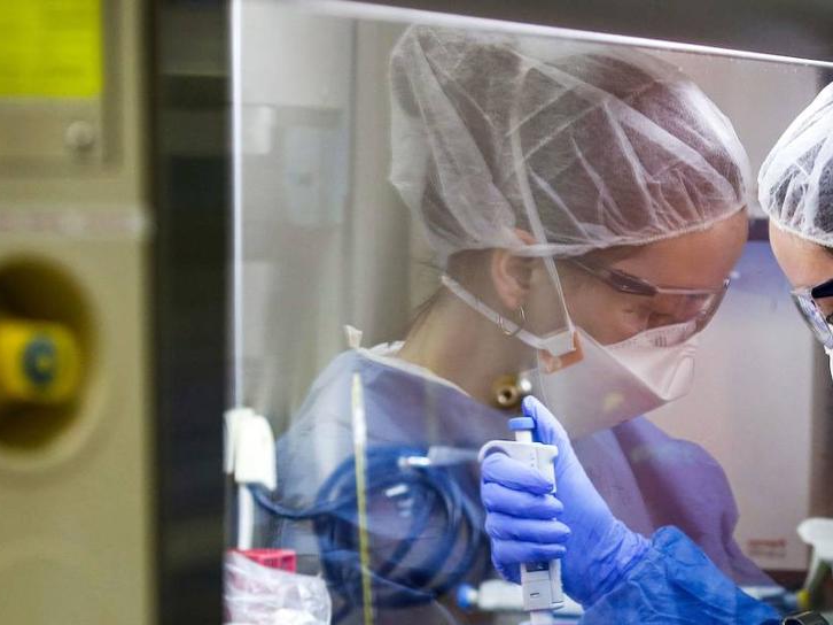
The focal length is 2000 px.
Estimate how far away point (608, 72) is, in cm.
158.0
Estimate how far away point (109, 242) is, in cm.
111.2
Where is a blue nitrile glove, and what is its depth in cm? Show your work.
Pixel: (542, 514)
Edge pixels: (500, 452), (612, 587)
Size in pixels = sqrt((612 - 500)^2 + (587 - 452)^2) = 175 px
Real size: about 14.0 cm
Depth = focal length * real size / size in pixels = 2000 * 14.0 / 175 = 160.0 cm
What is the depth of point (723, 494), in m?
1.76
